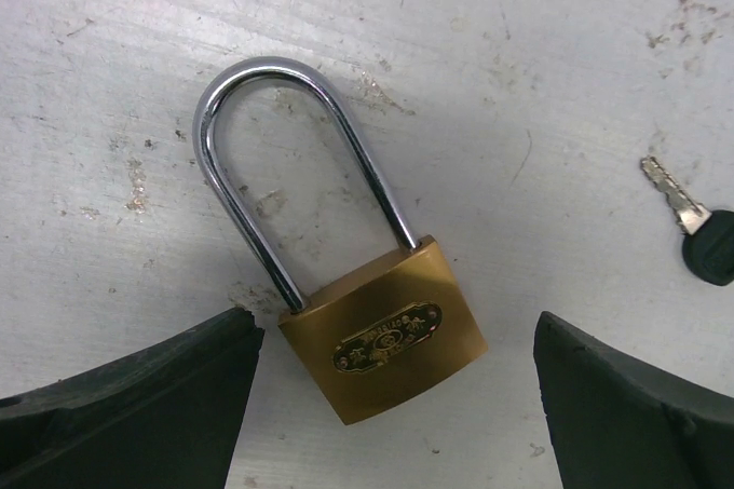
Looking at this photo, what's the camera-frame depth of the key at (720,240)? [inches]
6.9 in

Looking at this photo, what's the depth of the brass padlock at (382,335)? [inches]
5.9 in

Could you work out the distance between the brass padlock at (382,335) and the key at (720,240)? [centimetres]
13.2 cm

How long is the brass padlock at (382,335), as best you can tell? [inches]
4.6 in

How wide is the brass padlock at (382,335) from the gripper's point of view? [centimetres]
4.7 cm

